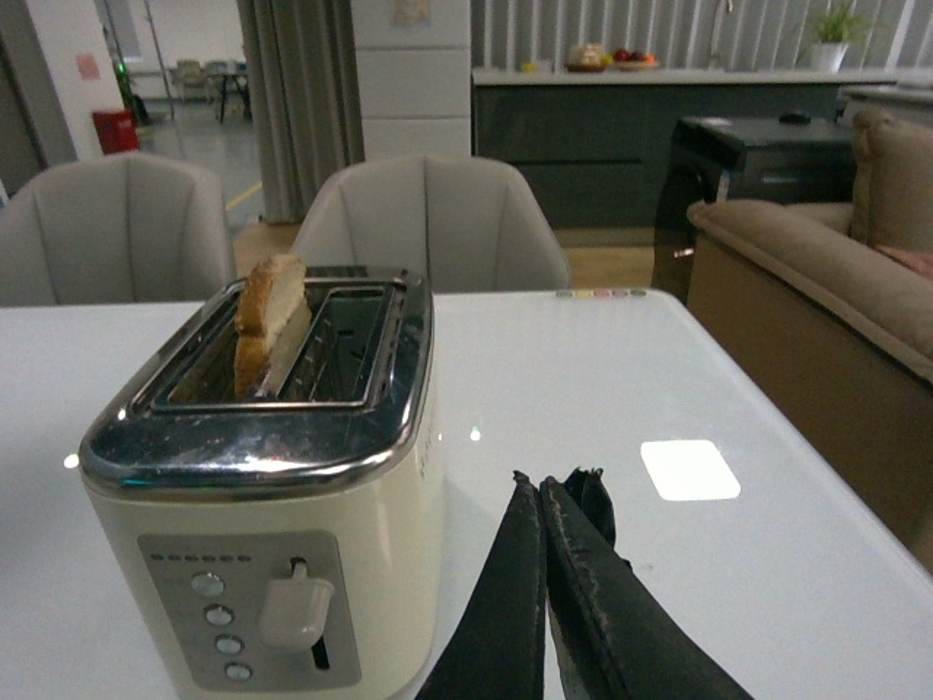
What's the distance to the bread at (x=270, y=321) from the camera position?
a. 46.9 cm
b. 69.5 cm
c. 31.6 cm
c
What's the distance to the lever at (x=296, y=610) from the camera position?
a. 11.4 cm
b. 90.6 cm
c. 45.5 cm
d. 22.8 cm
d
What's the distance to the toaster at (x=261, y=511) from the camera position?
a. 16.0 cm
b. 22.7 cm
b
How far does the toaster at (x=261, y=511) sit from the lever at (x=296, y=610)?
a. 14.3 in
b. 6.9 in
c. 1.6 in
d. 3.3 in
c
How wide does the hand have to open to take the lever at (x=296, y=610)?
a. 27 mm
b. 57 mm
a
